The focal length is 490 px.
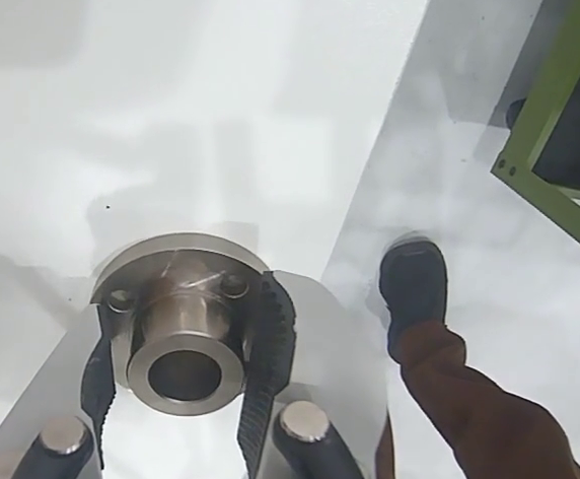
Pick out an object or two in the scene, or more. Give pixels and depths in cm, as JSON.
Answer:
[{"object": "small metal flanged hub", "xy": [182, 363], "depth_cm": 11.4}]

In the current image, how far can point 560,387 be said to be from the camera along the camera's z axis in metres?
1.125

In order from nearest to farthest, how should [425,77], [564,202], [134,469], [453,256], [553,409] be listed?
[134,469]
[564,202]
[425,77]
[453,256]
[553,409]

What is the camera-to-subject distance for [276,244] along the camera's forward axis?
0.413ft

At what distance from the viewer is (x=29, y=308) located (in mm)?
125

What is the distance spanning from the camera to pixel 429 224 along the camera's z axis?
874 mm

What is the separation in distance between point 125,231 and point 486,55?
755 mm

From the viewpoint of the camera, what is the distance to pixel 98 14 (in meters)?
0.095

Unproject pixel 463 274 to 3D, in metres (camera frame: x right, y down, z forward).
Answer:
(0.304, 0.065, 0.933)

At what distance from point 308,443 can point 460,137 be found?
2.618ft

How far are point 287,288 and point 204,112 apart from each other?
0.043 m

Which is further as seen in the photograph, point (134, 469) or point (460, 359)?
point (460, 359)

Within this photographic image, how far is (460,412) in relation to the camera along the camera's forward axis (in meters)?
0.706

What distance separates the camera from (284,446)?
0.075 meters

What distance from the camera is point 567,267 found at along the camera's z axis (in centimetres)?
96.8

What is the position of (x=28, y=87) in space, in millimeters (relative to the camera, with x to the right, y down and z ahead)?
(-55, -32, 98)

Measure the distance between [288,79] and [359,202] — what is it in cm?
73.3

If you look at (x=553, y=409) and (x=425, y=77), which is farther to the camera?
(x=553, y=409)
